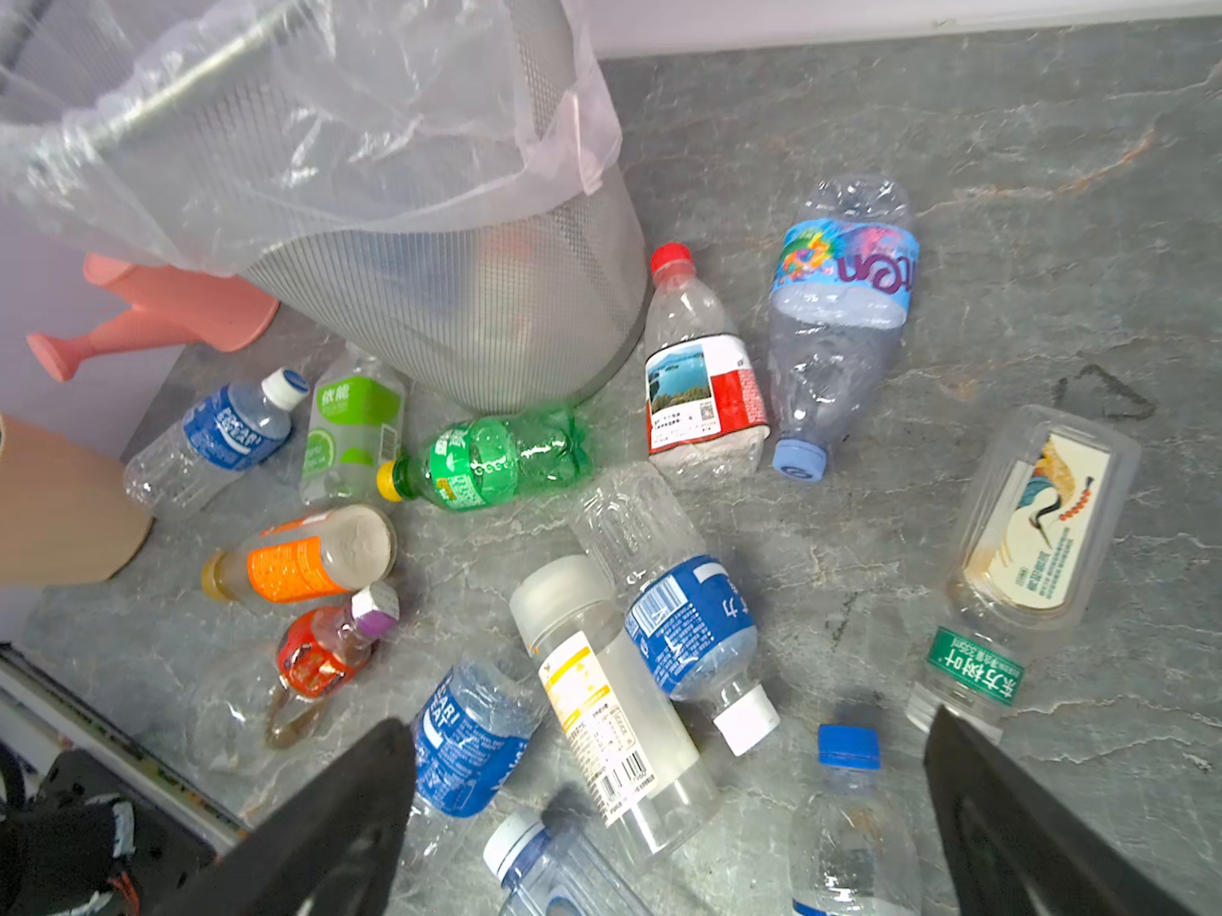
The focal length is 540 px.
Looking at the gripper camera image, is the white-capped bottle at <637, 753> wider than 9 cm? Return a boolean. false
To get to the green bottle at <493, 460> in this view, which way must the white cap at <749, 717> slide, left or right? left
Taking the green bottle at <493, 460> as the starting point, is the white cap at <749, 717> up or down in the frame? down
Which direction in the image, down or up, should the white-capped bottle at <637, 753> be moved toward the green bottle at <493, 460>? up
